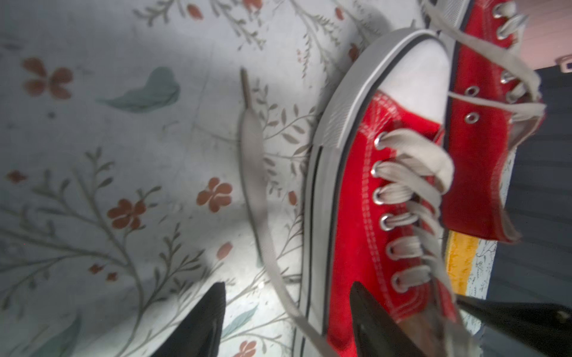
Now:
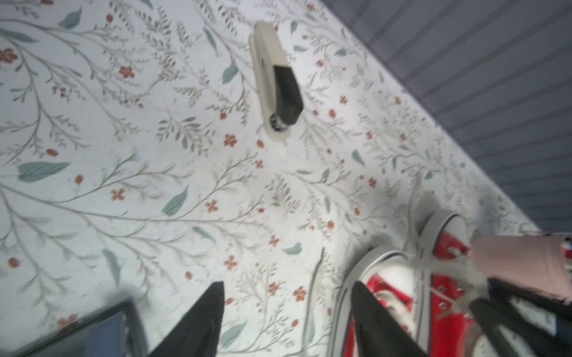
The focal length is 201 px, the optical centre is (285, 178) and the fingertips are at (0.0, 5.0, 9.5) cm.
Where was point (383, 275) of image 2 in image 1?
[395, 95]
